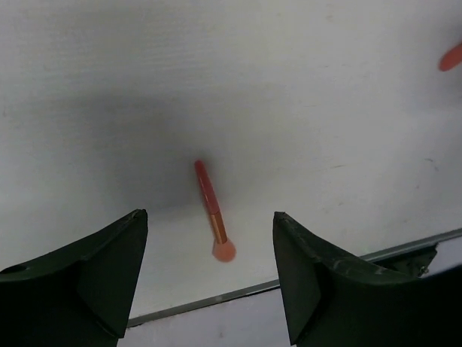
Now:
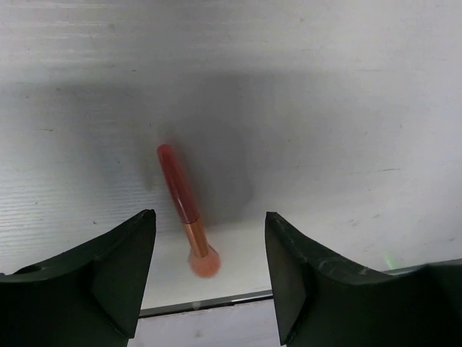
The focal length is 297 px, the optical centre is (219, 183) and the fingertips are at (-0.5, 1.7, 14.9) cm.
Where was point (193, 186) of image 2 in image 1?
[214, 186]
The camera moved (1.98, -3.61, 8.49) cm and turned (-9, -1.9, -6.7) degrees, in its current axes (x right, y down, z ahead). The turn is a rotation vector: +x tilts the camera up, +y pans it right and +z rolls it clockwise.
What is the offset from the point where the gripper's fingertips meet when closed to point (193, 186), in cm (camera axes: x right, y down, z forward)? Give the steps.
Match in image 1: (214, 186)
Lens distortion: small
Without the rotation = (214, 186) rotated by (9, 1.9, 6.7) degrees = (226, 139)
Parallax in y = 139 - 186 = -47 px
Pixels from centre = 139 - 183 = -44 px
Depth = (focal length * move down - pixels from centre * move ahead) / parallax = (297 * (-3.61) - (-44) * 8.49) / (-47) = (-1072.17 - (-373.56)) / (-47) = -698.61 / (-47) = 14.9 cm
Right of the camera = (x - centre x) * depth / focal length = (193 - 219) * 14.9 / 297 = -1.3 cm
Down from the camera = (y - centre y) * depth / focal length = (186 - 183) * 14.9 / 297 = 0.2 cm
From the fingertips = (right, down, depth) - fingertips = (-1.3, 0.2, 14.9) - (-0.5, 1.7, 14.9) = (-0.8, -1.5, 0.0) cm
If I closed now, would that point be between the fingertips? maybe
